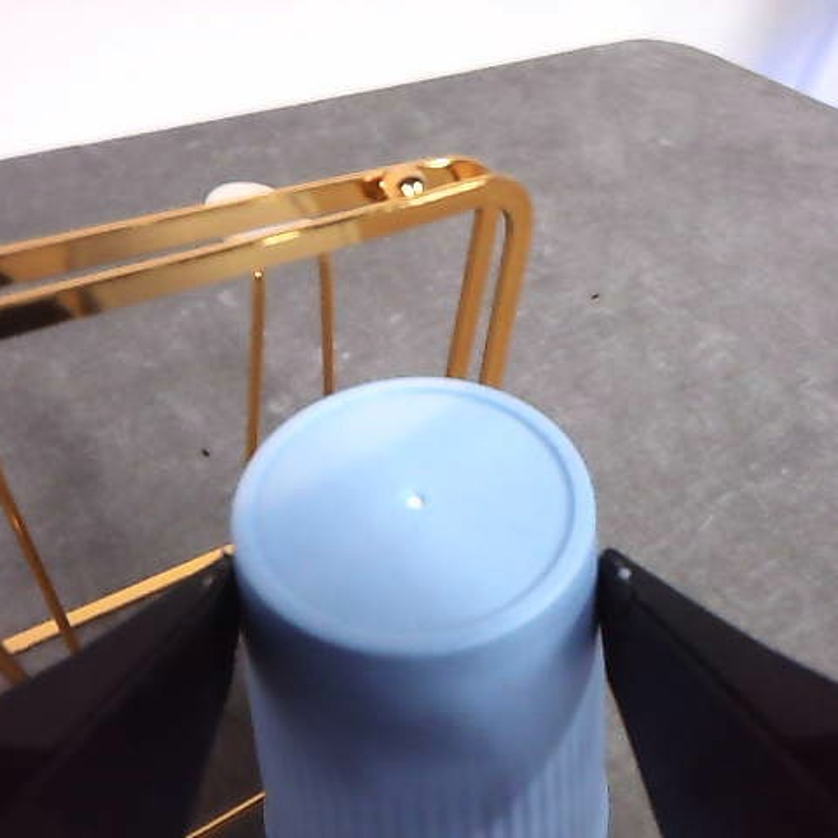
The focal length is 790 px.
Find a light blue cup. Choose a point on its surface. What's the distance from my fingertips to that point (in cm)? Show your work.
Where the fingertips would meet: pixel (417, 580), depth ≈ 13.3 cm
Light blue cup: pixel (414, 515), depth ≈ 11.4 cm
Ahead = object depth − fingertip depth = 11.4 − 13.3 = -1.9 cm
Right of the fingertips ≈ 0.0 cm
Down from the fingertips ≈ -1.3 cm
Straight-line distance = √(ahead² + right² + down²) = √((-1.9)² + 0.0² + (-1.3)²) = 2.3 cm
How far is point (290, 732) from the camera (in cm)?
11.4
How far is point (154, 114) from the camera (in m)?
0.530
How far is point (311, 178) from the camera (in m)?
0.514
